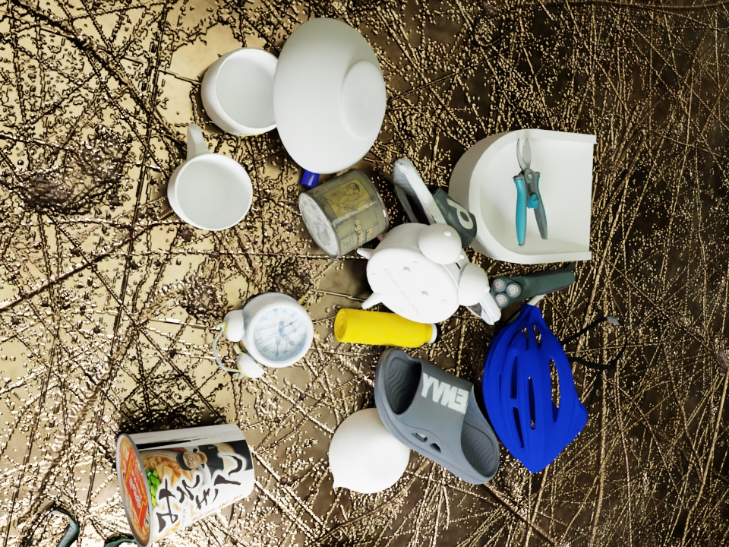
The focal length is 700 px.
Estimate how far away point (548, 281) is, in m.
1.053
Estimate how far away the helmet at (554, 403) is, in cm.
99.9
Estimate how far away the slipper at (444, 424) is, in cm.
94.1
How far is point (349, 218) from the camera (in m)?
0.812
